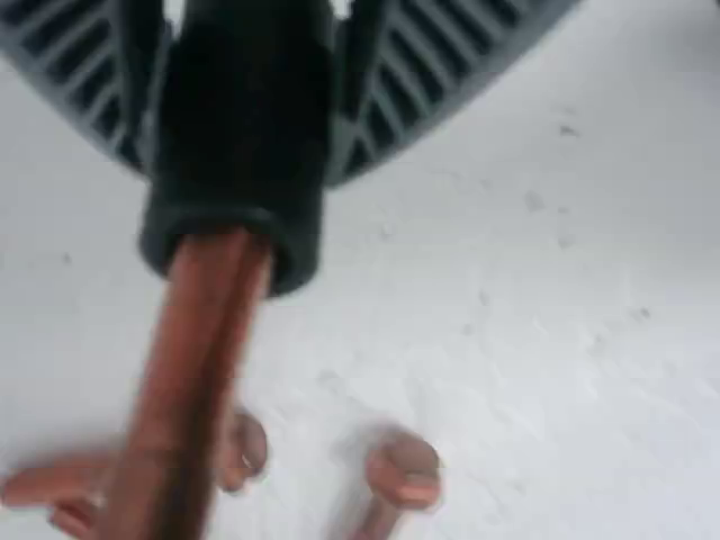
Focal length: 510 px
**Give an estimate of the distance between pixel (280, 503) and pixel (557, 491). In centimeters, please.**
10.3 cm

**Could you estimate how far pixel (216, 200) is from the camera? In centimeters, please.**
8.2 cm

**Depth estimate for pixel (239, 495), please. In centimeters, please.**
19.6 cm

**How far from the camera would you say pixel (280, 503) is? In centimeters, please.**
19.4 cm

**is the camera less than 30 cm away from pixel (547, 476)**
yes

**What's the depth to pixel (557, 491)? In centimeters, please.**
19.0 cm

